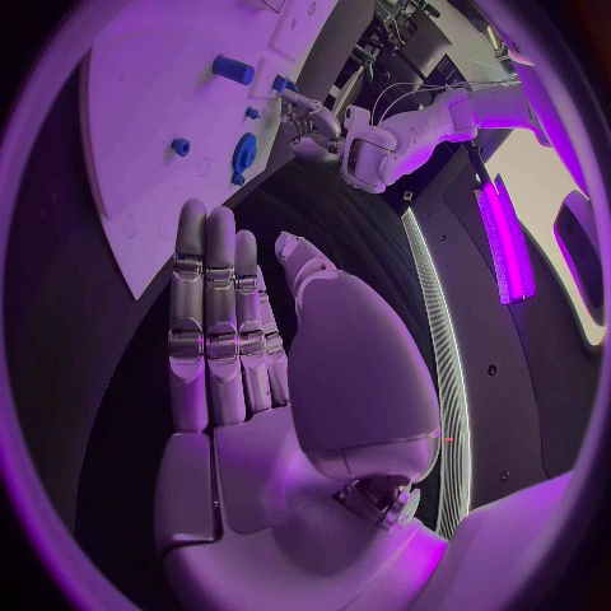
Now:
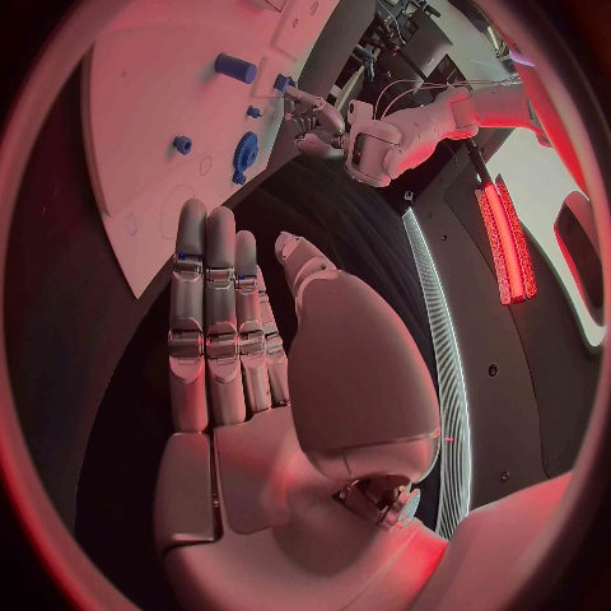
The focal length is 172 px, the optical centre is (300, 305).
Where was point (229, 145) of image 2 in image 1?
[228, 146]
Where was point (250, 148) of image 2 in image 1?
[248, 149]
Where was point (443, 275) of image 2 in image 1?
[443, 276]
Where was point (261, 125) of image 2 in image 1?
[260, 126]
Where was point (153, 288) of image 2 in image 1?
[152, 289]
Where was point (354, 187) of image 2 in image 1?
[352, 190]
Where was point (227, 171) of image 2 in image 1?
[226, 172]
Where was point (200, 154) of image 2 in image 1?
[199, 156]
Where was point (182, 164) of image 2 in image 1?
[181, 166]
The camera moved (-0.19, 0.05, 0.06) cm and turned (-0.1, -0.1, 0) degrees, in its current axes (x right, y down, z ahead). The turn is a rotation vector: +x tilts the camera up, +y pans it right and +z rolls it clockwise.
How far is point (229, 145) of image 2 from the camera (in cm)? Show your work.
Same point in image 1: (228, 146)
Lens distortion: too large to triangulate
Estimated depth ≈ 20.0 cm
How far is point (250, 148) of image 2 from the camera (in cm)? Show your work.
Same point in image 1: (248, 149)
Lens distortion: too large to triangulate
Estimated depth ≈ 23.5 cm
